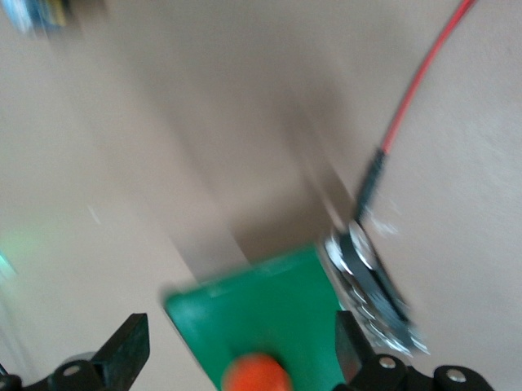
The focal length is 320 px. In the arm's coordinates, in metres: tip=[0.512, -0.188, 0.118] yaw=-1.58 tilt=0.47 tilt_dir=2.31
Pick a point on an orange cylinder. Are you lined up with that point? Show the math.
Orange cylinder: at (257, 375)
Going straight down, the gripper lands at: (301, 216)
Gap right in the image ≈ -0.011 m
Gap up in the image ≈ -0.099 m
Image right, in the arm's axes = (cos(yaw), sin(yaw)) = (cos(-1.58), sin(-1.58)) = (-0.009, -1.000)
Image up, in the arm's axes = (-sin(yaw), cos(yaw)) = (1.000, -0.009)
Move = gap right × image right + gap up × image up = -0.011 × (-0.009, -1.000) + (-0.099) × (1.000, -0.009) = (-0.099, 0.012) m
New position = tip + move = (0.512, -0.188) + (-0.099, 0.012) = (0.413, -0.176) m
Distance to move = √((-0.099)² + 0.012²) = 0.100 m
Lined up (within 0.02 m)? 0.100 ≥ 0.02, so no
